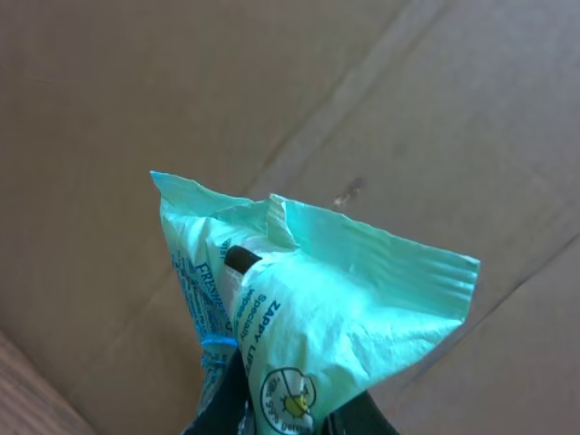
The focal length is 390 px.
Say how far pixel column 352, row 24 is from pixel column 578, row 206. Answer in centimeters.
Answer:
15.1 centimeters
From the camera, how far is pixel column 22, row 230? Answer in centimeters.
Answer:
26.9 centimeters
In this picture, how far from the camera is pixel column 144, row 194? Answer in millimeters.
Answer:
248 millimeters
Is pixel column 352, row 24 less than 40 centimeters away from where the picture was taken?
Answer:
Yep
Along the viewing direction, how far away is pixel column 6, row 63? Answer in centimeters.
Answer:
26.2 centimeters
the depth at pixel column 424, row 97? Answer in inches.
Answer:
8.2 inches
